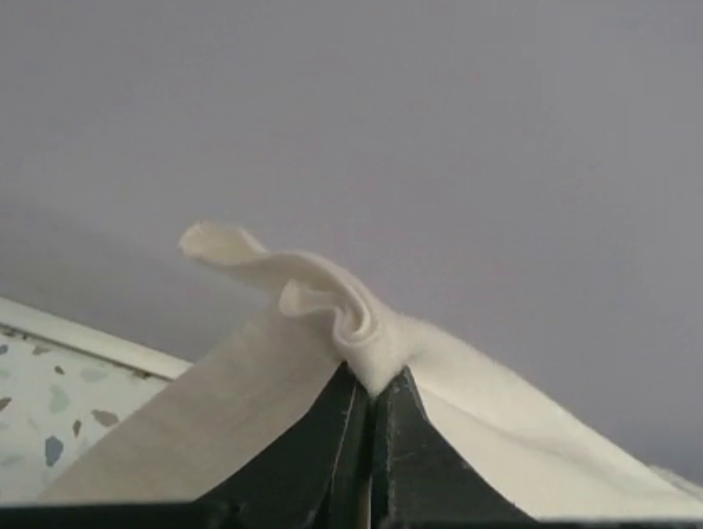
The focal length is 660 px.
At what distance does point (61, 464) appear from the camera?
500 millimetres

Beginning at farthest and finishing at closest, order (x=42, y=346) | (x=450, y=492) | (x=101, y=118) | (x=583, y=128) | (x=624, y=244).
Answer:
(x=42, y=346)
(x=624, y=244)
(x=101, y=118)
(x=583, y=128)
(x=450, y=492)

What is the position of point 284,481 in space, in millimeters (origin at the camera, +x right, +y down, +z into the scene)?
(-8, 27, 82)

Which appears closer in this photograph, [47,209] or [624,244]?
[624,244]

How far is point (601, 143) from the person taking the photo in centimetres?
33.3

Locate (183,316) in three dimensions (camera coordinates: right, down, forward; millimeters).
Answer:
(-129, 40, 522)

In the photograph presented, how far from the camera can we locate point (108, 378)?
0.548 meters

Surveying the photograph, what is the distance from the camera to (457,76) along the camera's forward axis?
308 mm

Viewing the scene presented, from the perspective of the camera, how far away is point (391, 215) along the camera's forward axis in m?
0.397

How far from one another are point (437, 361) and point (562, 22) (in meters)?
0.195

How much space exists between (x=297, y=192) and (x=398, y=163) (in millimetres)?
65

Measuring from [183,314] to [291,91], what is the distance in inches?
9.83

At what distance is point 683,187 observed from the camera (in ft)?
1.158

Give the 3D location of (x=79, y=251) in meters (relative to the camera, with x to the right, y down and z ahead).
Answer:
(-0.184, -0.009, 0.462)

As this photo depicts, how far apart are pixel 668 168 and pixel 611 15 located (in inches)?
4.16

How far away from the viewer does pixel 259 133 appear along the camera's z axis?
0.353 meters

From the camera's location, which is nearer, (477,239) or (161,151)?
(161,151)

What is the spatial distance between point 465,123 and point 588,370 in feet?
0.980

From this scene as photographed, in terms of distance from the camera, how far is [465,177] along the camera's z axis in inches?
14.30

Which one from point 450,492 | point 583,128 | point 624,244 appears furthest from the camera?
point 624,244

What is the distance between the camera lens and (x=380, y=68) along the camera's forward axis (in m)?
0.309

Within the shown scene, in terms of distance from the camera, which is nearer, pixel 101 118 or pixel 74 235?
pixel 101 118

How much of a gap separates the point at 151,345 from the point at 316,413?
0.489 meters
